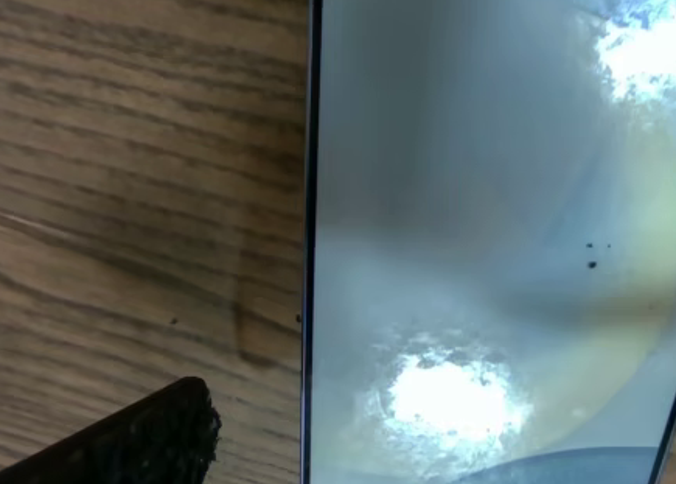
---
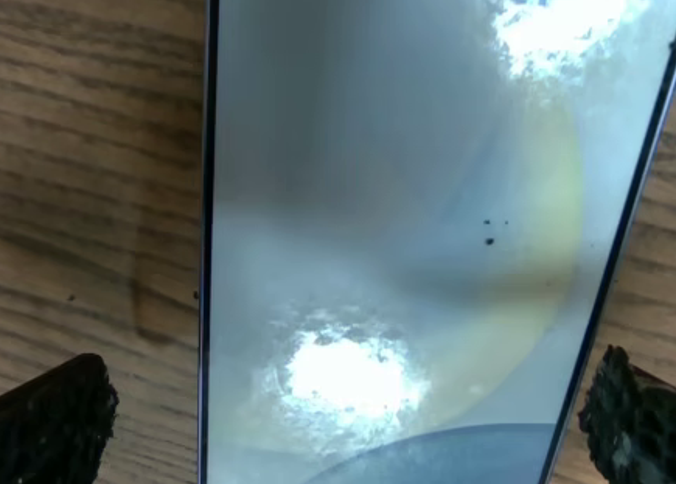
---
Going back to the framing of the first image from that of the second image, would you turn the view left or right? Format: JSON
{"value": "left"}
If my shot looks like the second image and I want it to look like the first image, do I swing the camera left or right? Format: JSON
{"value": "left"}
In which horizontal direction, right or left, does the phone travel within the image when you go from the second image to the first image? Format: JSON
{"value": "right"}
